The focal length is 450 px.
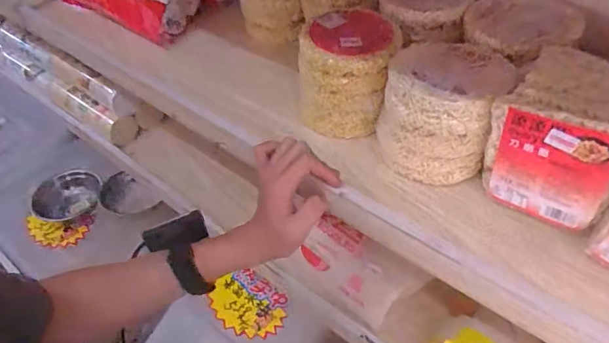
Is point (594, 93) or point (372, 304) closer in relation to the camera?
point (594, 93)

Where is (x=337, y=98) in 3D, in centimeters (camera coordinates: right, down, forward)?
(3.6, -8.0, 49.7)

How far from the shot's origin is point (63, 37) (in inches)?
27.65

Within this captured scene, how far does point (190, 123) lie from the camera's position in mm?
588

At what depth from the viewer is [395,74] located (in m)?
0.446

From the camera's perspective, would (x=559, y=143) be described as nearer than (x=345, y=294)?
Yes

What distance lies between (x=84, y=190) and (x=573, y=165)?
0.897 meters

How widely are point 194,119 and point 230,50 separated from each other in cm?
14.1

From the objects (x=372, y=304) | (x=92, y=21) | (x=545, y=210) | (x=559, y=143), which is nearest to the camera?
(x=559, y=143)

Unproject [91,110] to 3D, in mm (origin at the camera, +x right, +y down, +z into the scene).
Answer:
(-429, -123, 915)

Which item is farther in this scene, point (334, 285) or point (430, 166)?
point (334, 285)

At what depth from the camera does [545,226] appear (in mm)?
439

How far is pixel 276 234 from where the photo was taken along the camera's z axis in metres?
0.459

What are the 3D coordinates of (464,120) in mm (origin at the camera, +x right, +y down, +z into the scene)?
(145, -47, 412)

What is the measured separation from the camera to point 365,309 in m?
0.630

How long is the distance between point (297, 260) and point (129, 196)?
16.99 inches

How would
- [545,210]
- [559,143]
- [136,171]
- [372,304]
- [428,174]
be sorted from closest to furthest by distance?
[559,143]
[545,210]
[428,174]
[372,304]
[136,171]

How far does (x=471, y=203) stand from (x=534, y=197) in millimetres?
61

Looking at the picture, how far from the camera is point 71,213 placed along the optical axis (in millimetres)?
939

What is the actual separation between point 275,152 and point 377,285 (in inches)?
9.98

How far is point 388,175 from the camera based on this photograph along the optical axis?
1.608 ft

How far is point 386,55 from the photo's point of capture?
18.56 inches

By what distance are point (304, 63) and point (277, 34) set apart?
0.190 meters
